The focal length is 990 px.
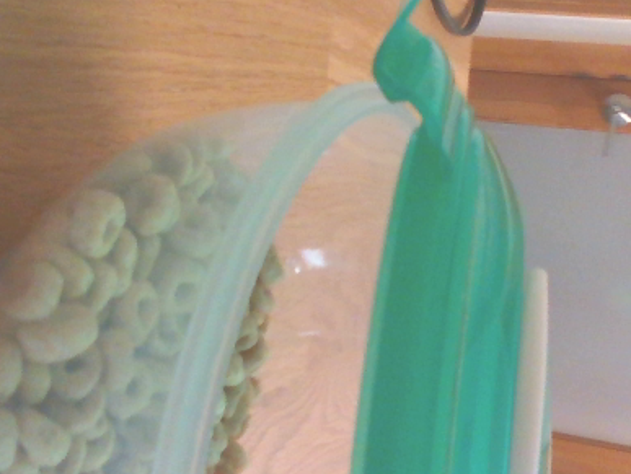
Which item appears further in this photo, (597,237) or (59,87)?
(597,237)

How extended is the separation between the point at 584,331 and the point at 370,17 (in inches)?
61.47

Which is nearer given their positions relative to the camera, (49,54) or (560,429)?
(49,54)

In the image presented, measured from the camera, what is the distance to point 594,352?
187.4 centimetres

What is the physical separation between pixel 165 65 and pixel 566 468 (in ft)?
5.749

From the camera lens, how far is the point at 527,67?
1.869m

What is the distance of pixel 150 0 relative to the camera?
0.267m

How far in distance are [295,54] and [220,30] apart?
0.058 meters

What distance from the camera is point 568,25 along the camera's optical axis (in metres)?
1.717

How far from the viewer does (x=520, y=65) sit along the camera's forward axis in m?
1.873

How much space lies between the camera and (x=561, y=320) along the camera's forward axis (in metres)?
1.895

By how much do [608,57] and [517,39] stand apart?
0.173 m

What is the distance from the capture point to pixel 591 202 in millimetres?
1869

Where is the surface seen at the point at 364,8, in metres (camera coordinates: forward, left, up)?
(0.416, -0.021, 0.096)

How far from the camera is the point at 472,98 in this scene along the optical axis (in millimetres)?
1928

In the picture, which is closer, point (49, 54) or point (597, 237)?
point (49, 54)

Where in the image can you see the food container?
(97, 399)

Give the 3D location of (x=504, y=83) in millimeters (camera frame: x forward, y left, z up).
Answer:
(1901, -367, 298)

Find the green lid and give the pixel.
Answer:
(445, 383)
